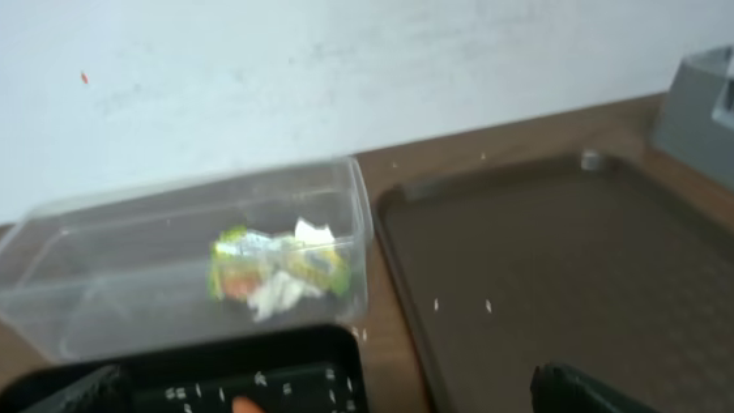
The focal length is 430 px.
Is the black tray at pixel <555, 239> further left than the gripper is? Nope.
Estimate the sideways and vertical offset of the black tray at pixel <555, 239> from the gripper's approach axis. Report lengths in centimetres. right by 21.9 / down by 11.5
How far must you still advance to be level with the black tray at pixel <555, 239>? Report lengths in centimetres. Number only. 30.3
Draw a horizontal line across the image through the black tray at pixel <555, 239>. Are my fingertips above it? Nope.
